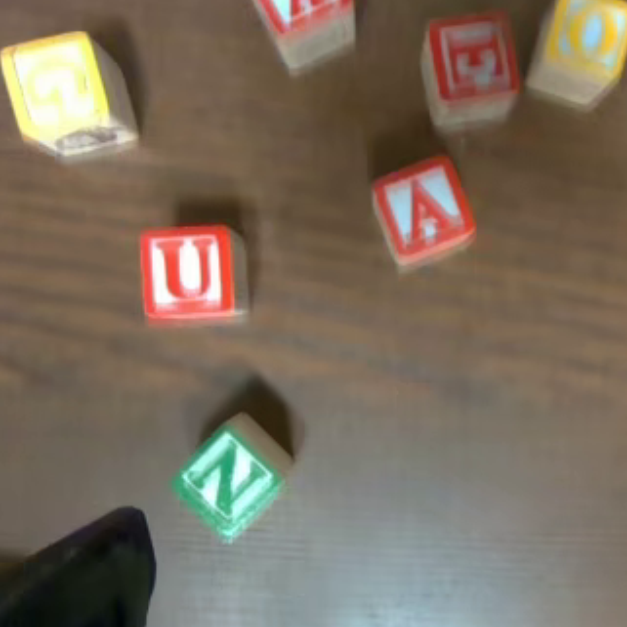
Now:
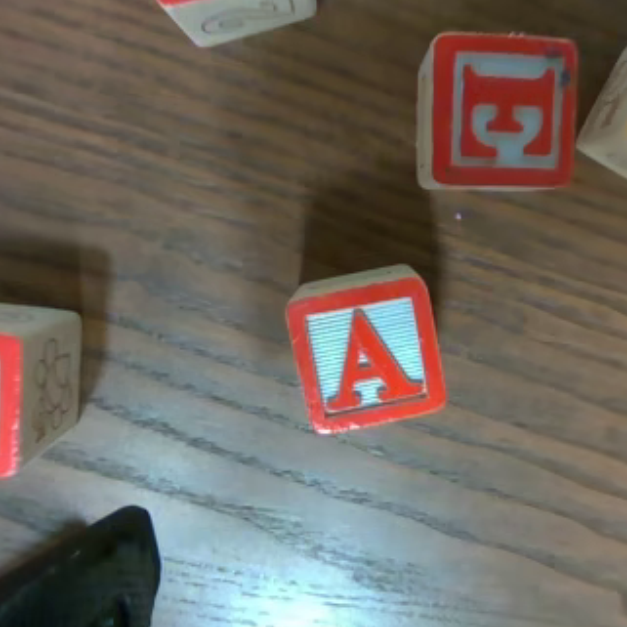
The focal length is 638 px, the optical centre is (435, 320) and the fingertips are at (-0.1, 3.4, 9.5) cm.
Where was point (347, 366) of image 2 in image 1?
[414, 213]
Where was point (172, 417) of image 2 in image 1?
[306, 297]
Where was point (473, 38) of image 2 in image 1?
[448, 20]
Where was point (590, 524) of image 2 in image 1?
[597, 332]
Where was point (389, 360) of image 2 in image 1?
[437, 206]
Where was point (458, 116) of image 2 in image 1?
[447, 62]
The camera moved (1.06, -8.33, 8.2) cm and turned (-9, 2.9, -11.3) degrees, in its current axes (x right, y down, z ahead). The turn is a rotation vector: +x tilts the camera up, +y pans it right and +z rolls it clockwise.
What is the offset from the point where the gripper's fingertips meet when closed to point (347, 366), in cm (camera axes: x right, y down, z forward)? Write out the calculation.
Match in image 1: (414, 213)
Lens distortion: small
Without the rotation = (414, 213) rotated by (9, -2.9, 11.3) degrees = (413, 101)
Parallax in y = 101 - 366 = -265 px
Pixels from centre = 101 - 320 = -219 px
Depth = (focal length * move down - pixels from centre * move ahead) / parallax = (638 * (-8.33) - (-219) * 8.2) / (-265) = (-5314.54 - (-1795.8)) / (-265) = -3518.74 / (-265) = 13.3 cm
Right of the camera = (x - centre x) * depth / focal length = (347 - 435) * 13.3 / 638 = -1.8 cm
Down from the camera = (y - centre y) * depth / focal length = (366 - 320) * 13.3 / 638 = 1.0 cm
Offset = (right, down, depth) - fingertips = (-1.8, 1.0, 13.3) - (-0.1, 3.4, 9.5) = (-1.7, -2.4, 3.8) cm
Between the fingers? no
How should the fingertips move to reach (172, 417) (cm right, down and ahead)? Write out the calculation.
Match in image 1: (306, 297)
Lens distortion: small
Without the rotation = (306, 297) rotated by (9, -2.9, 11.3) degrees = (286, 166)
Parallax in y = 166 - 417 = -251 px
Pixels from centre = 166 - 320 = -154 px
Depth = (focal length * move down - pixels from centre * move ahead) / parallax = (638 * (-8.33) - (-154) * 8.2) / (-251) = (-5314.54 - (-1262.8)) / (-251) = -4051.74 / (-251) = 16.1 cm
Right of the camera = (x - centre x) * depth / focal length = (172 - 435) * 16.1 / 638 = -6.6 cm
Down from the camera = (y - centre y) * depth / focal length = (417 - 320) * 16.1 / 638 = 2.4 cm
Offset = (right, down, depth) - fingertips = (-6.6, 2.4, 16.1) - (-0.1, 3.4, 9.5) = (-6.5, -1.0, 6.6) cm
Between the fingers? no
